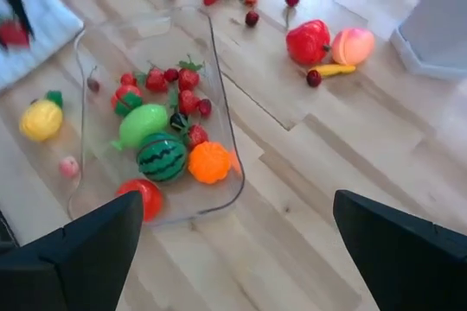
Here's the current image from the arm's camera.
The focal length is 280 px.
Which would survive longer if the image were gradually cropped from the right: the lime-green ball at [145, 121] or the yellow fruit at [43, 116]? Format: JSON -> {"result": "the yellow fruit"}
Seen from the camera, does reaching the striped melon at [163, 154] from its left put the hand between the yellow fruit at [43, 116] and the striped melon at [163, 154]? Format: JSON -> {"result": "yes"}
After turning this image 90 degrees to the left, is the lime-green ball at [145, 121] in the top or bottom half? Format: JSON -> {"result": "bottom"}
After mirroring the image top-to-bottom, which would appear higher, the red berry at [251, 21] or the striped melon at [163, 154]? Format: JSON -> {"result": "the striped melon"}
